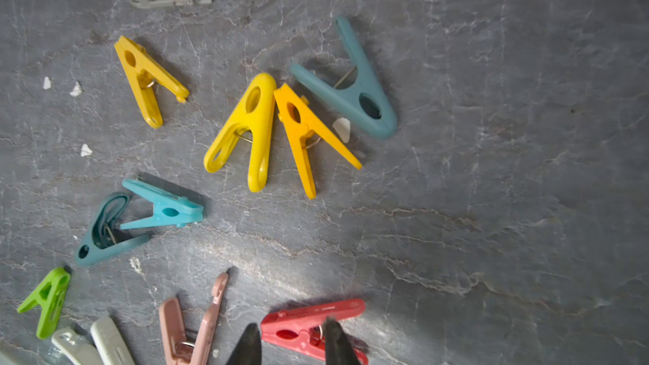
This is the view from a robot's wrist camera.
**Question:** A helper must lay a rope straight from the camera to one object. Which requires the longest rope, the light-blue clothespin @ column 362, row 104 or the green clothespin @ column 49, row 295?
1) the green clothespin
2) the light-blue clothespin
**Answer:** 1

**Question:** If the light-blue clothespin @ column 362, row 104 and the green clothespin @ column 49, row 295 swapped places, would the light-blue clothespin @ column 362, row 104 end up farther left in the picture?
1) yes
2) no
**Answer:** 1

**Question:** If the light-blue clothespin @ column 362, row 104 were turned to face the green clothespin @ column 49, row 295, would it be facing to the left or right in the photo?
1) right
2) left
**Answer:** 2

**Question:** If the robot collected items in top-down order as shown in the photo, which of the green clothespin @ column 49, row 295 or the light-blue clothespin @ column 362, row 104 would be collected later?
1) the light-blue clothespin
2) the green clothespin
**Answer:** 2

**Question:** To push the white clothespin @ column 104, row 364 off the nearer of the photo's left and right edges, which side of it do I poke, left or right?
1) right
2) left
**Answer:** 1

